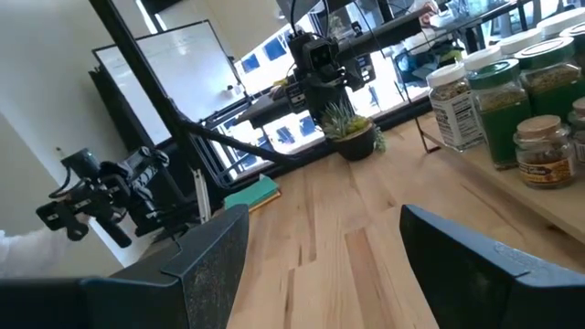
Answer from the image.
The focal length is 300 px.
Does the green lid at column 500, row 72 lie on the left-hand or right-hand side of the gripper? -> Confirmed: right.
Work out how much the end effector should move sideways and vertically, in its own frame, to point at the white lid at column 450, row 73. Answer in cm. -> To center the white lid at column 450, row 73 on the tool axis, the gripper moves 17.4 cm right and 3.4 cm up.
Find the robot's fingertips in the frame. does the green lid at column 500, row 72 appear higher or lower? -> The green lid at column 500, row 72 is higher in the frame.
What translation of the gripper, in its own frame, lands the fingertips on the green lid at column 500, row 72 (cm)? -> It's 18.0 cm right, 4.0 cm up and 19.5 cm forward in the gripper's frame.
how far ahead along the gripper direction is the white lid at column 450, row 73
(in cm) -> The white lid at column 450, row 73: 27.8 cm.
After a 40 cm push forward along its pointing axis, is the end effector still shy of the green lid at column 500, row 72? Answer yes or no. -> no
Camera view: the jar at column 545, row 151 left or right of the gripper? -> Confirmed: right.
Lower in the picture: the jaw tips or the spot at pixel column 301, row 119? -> The jaw tips are lower in the picture.
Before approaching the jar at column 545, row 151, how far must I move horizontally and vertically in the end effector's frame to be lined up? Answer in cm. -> In the gripper frame, pointing the fingers straight at the jar at column 545, row 151 calls for a shift of 20.3 cm right and 2.2 cm down.
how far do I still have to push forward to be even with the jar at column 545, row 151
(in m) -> 0.146 m in the pointing direction.
